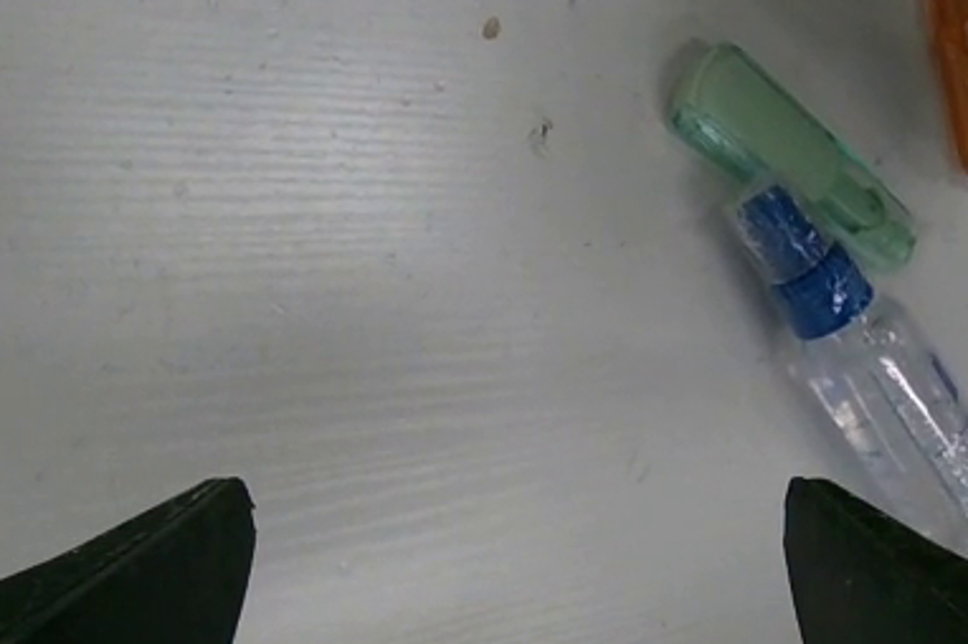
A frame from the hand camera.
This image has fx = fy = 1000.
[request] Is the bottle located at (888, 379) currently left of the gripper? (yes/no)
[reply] No
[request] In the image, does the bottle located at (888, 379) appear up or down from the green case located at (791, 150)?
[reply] Down
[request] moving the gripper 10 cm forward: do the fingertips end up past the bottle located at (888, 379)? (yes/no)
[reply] Yes
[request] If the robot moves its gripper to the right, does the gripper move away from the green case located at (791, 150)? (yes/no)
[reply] No
